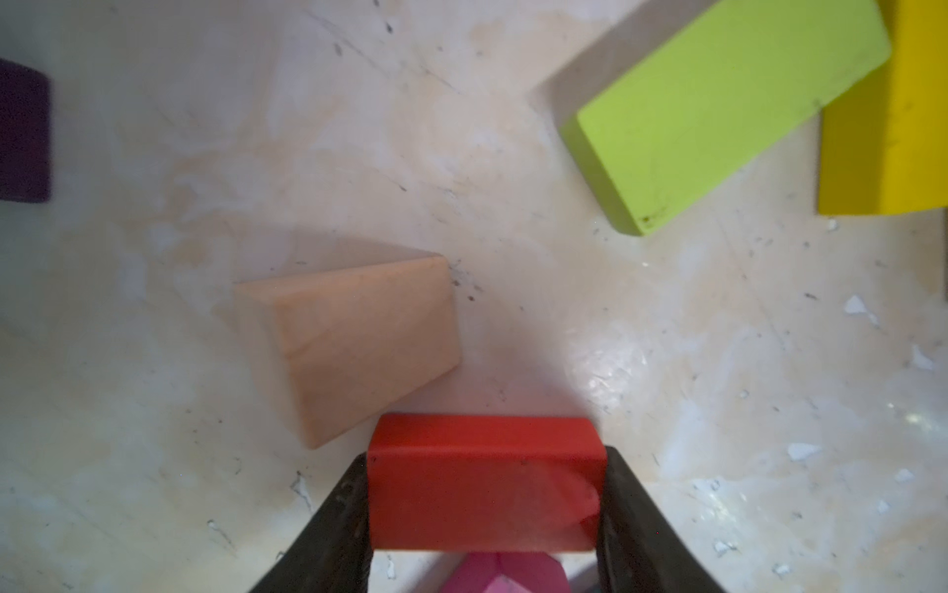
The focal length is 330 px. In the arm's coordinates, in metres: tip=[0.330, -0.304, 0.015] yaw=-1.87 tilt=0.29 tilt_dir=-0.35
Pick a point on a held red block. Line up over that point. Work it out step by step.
Held red block: pixel (482, 487)
Where the gripper would land: (478, 472)
Gap right in the image ≈ 0.000 m
Gap up in the image ≈ 0.005 m (measured parallel to the ground, though from here the point appears below the landing spot)
Image right, in the arm's axes = (cos(yaw), sin(yaw)) = (cos(-1.87), sin(-1.87)) = (-0.295, -0.956)
Image up, in the arm's axes = (-sin(yaw), cos(yaw)) = (0.956, -0.295)
Move = gap right × image right + gap up × image up = 0.000 × (-0.295, -0.956) + 0.005 × (0.956, -0.295) = (0.005, -0.001) m
Target = tip + move = (0.330, -0.304) + (0.005, -0.001) = (0.335, -0.305) m
Length of the move = √(0.005² + (-0.001)²) = 0.005 m
Lined up before the move (within 0.02 m)? 0.005 < 0.02, so yes
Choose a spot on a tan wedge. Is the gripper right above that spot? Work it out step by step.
Tan wedge: pixel (354, 344)
Where the gripper would land: (478, 472)
Gap right in the image ≈ -0.027 m
Gap up in the image ≈ 0.043 m
Image right, in the arm's axes = (cos(yaw), sin(yaw)) = (cos(-1.87), sin(-1.87)) = (-0.295, -0.956)
Image up, in the arm's axes = (-sin(yaw), cos(yaw)) = (0.956, -0.295)
Move = gap right × image right + gap up × image up = -0.027 × (-0.295, -0.956) + 0.043 × (0.956, -0.295) = (0.049, 0.013) m
Target = tip + move = (0.330, -0.304) + (0.049, 0.013) = (0.379, -0.291) m
Length of the move = √(0.049² + 0.013²) = 0.051 m
Lined up (within 0.02 m)? 0.051 ≥ 0.02, so no
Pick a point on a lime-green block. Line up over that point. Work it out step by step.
Lime-green block: pixel (729, 107)
Where the gripper would land: (478, 472)
Gap right in the image ≈ 0.051 m
Gap up in the image ≈ 0.088 m
Image right, in the arm's axes = (cos(yaw), sin(yaw)) = (cos(-1.87), sin(-1.87)) = (-0.295, -0.956)
Image up, in the arm's axes = (-sin(yaw), cos(yaw)) = (0.956, -0.295)
Move = gap right × image right + gap up × image up = 0.051 × (-0.295, -0.956) + 0.088 × (0.956, -0.295) = (0.069, -0.075) m
Target = tip + move = (0.330, -0.304) + (0.069, -0.075) = (0.399, -0.379) m
Length of the move = √(0.069² + (-0.075)²) = 0.102 m
Lined up before the move (within 0.02 m)? 0.102 ≥ 0.02, so no
